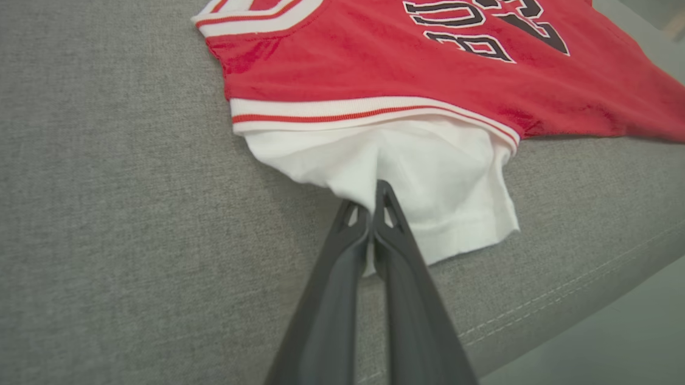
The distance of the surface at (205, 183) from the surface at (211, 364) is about 68 mm.
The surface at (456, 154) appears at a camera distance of 141 mm.
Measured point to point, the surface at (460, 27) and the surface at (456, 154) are 130 mm apart.
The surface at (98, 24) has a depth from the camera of 151 mm.
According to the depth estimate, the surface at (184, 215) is 120 mm from the camera.
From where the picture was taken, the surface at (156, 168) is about 124 mm away.
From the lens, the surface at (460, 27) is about 209 mm away.
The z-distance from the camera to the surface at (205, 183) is 127 mm.
